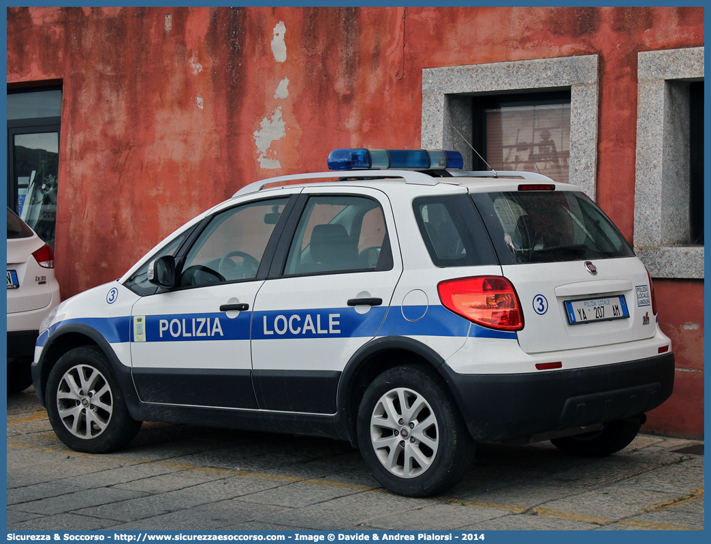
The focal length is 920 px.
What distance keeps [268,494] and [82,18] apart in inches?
283

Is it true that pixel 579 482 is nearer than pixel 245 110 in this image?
Yes

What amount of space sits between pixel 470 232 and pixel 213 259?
185 centimetres

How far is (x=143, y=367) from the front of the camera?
597 centimetres

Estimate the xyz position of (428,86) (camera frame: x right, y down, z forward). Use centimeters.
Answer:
(65, -165, 824)

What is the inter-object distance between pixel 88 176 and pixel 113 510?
6358 mm

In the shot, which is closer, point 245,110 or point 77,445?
point 77,445

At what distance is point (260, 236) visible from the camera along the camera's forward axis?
569 centimetres

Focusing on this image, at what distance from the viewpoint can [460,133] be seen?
841 cm

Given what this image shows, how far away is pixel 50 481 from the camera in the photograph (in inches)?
217

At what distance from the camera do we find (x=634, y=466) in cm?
577

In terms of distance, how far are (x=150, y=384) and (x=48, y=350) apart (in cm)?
100

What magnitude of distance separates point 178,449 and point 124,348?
2.82 ft

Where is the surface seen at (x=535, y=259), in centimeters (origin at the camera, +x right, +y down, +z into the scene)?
(94, -7, 482)

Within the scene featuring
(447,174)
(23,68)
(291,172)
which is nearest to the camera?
(447,174)

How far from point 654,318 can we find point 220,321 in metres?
2.57

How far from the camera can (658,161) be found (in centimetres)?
707

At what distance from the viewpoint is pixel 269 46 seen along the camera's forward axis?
913 cm

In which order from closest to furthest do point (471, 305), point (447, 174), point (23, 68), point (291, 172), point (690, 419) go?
point (471, 305)
point (447, 174)
point (690, 419)
point (291, 172)
point (23, 68)

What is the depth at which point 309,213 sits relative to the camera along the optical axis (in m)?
5.52

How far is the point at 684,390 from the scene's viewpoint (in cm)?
697

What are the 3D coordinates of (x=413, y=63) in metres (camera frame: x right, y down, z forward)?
(0.52, -1.88, 8.33)

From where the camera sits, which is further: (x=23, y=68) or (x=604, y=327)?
(x=23, y=68)
